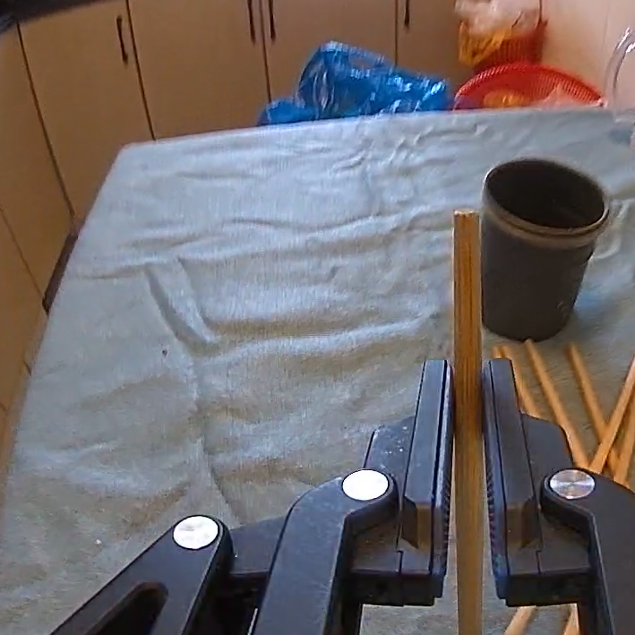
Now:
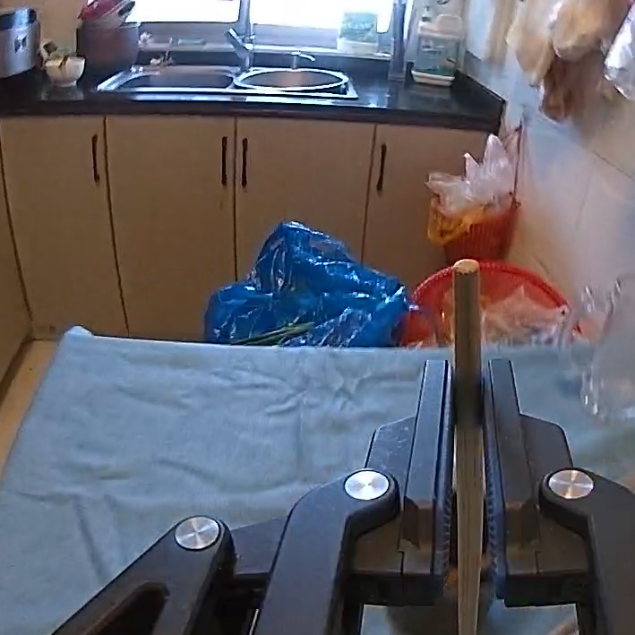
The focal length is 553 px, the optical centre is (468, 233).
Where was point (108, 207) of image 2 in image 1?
[140, 83]
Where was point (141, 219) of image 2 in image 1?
[174, 89]
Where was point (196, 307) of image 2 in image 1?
hidden
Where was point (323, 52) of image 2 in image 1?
out of view
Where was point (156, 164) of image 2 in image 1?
[183, 31]
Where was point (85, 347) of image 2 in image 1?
[145, 152]
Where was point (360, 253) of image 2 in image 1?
hidden
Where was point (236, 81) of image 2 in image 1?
out of view
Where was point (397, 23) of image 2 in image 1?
out of view
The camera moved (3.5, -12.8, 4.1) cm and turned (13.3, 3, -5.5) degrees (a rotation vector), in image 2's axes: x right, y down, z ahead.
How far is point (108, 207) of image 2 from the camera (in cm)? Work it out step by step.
Same point in image 1: (140, 83)
Lens distortion: too large to triangulate
Depth by eye ≈ 126.8 cm
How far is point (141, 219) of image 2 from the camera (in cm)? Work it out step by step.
Same point in image 1: (174, 89)
Lens distortion: too large to triangulate
Depth by eye ≈ 131.3 cm
